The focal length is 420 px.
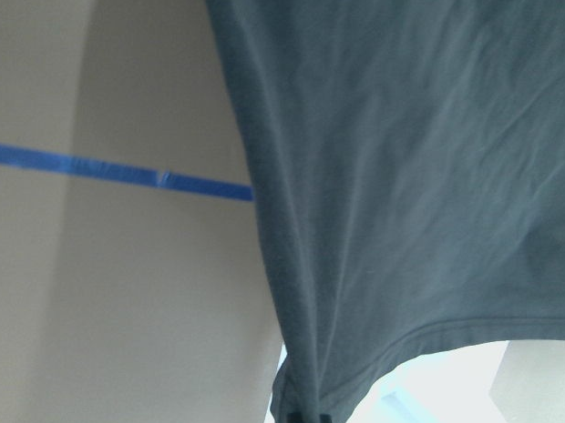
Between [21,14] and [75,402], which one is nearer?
[21,14]

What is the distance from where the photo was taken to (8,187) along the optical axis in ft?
0.704

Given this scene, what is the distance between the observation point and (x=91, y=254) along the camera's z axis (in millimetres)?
242

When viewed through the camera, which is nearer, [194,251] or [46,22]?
[46,22]

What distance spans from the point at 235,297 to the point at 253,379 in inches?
2.94

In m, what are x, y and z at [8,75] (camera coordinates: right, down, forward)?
(-0.131, -0.065, 0.201)

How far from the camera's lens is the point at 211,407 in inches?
12.27

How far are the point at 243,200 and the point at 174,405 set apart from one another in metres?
0.154

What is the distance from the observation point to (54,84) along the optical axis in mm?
210

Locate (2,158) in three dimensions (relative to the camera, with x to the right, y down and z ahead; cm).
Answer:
(-14.0, -2.6, 20.9)

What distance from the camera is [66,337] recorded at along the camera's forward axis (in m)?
0.250

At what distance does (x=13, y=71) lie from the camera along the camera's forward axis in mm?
202

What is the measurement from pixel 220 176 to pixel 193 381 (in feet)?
0.489

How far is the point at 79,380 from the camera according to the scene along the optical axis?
0.262 metres

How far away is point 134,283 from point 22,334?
0.066 meters

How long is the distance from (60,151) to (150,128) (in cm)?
4.8

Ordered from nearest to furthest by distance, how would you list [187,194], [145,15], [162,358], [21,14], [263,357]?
[21,14] < [145,15] < [187,194] < [162,358] < [263,357]

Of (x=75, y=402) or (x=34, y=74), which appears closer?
(x=34, y=74)

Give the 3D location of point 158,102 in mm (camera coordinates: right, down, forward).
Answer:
(-69, -61, 234)

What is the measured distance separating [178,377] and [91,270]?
0.330 ft

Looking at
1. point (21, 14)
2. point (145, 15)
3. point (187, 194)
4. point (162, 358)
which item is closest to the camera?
point (21, 14)

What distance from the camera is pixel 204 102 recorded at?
24.5 cm

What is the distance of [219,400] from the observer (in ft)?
1.025
